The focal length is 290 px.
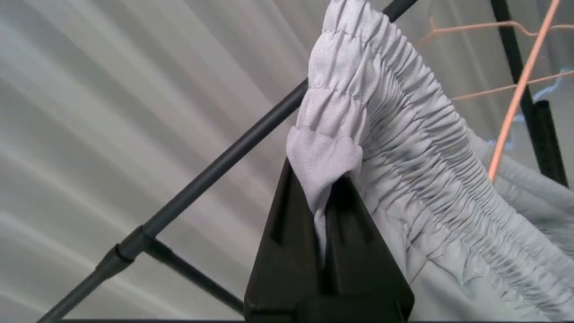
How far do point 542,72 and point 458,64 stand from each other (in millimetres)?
587

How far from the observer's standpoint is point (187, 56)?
0.91m

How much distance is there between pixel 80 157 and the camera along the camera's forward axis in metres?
0.88

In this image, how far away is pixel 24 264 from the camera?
90.5cm

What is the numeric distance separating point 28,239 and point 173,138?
53.3cm

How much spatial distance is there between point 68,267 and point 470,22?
5.757 feet

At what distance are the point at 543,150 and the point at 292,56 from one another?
747 mm

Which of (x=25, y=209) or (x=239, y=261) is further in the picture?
(x=239, y=261)

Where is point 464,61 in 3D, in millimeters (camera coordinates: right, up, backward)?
(768, 438, -1222)

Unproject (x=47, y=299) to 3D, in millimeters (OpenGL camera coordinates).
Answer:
(-781, -447, -954)

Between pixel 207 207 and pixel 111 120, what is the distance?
428 mm

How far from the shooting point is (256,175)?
1097 mm

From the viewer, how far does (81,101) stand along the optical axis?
84.9 centimetres

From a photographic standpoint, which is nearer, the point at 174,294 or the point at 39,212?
the point at 39,212

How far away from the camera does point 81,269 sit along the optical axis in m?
0.97

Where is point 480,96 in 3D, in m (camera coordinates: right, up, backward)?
(0.897, 0.310, -1.310)

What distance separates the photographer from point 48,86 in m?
0.81

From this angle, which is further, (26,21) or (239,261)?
(239,261)

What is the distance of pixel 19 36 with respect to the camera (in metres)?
0.76

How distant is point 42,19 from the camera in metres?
0.77

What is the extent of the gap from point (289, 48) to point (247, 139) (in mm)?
669
